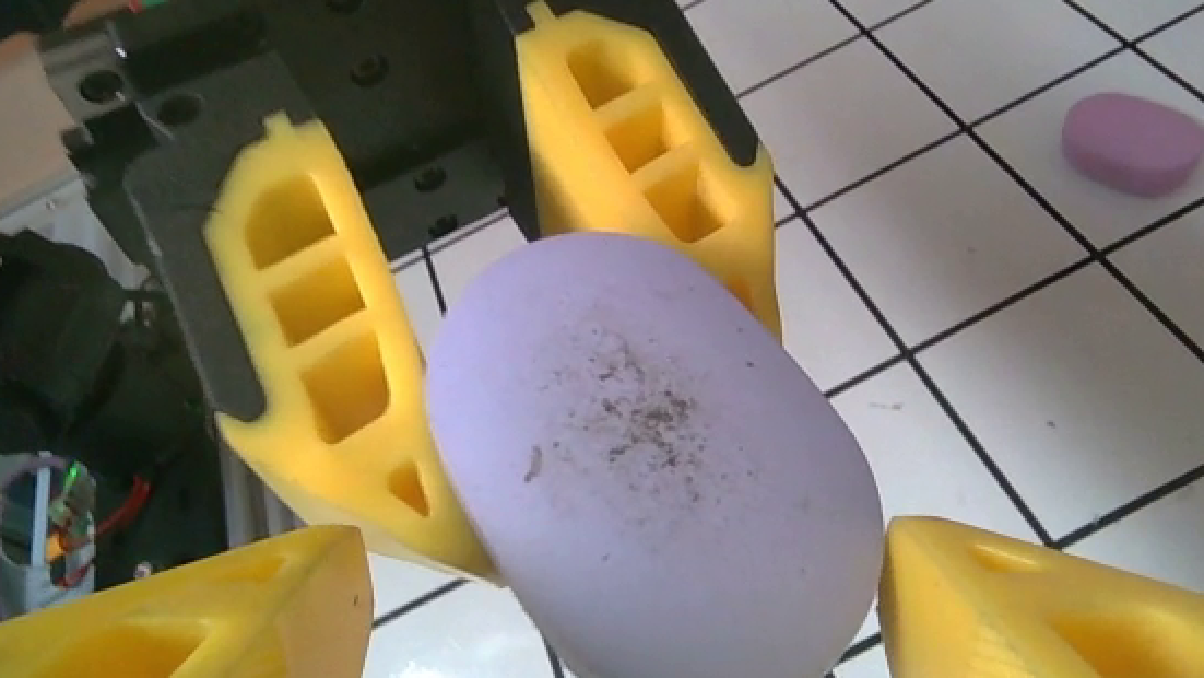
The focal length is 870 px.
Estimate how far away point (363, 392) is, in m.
0.112
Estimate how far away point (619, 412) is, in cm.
9.3
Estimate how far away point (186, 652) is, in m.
0.070
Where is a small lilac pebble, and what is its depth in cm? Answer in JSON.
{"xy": [1130, 143], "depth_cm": 40.1}
